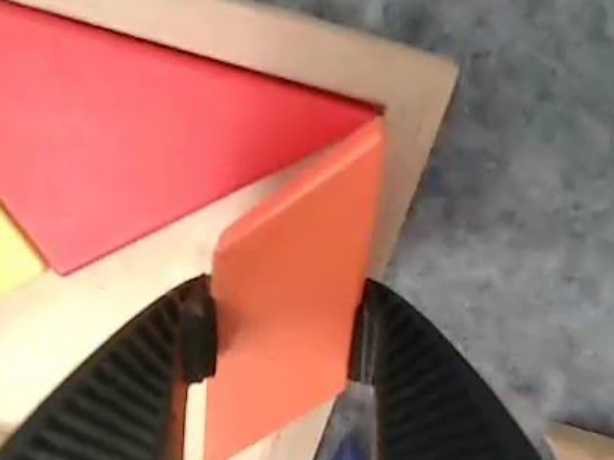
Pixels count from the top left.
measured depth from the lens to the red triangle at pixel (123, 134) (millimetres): 119
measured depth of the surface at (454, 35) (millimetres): 118
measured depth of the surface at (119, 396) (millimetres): 94
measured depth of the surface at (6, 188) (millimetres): 125
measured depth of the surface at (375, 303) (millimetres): 119
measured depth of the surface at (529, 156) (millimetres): 128
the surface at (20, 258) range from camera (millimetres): 132
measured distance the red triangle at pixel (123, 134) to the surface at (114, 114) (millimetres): 4
